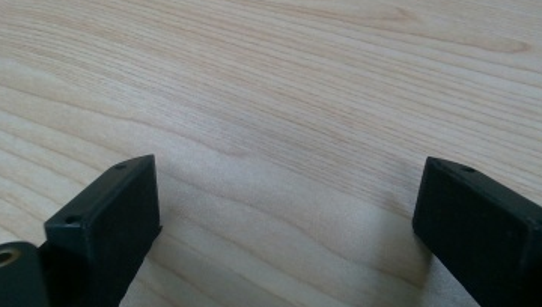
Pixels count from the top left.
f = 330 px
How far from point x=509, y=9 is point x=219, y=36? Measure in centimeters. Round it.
13 cm
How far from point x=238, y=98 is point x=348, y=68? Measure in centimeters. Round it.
5 cm
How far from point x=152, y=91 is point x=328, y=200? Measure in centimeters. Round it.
8 cm
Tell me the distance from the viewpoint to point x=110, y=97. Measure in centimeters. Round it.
12 cm
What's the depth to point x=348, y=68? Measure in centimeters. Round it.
13 cm
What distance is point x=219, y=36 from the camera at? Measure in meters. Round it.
0.14 m
